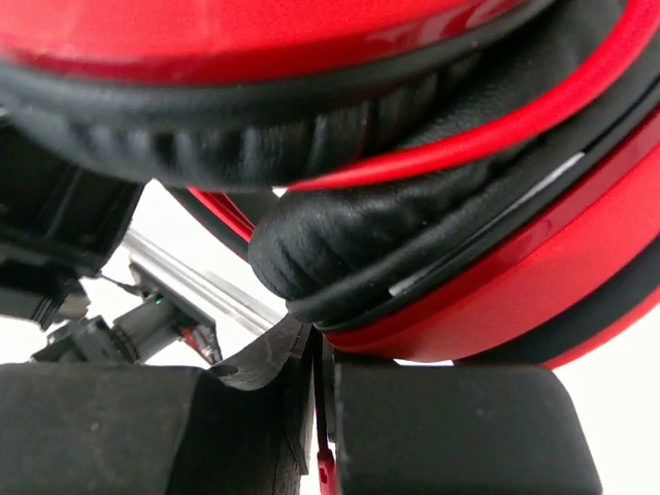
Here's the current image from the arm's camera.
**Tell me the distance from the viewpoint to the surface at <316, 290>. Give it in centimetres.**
Approx. 7.8 centimetres.

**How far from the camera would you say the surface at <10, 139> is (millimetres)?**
Approx. 134 millimetres.

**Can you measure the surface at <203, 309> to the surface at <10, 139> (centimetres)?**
Approx. 32.6 centimetres.

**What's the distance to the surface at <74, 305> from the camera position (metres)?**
Approx. 0.143 metres.

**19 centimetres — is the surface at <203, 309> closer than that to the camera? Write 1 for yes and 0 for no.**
0

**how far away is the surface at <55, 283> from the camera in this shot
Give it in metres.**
Approx. 0.144 metres.

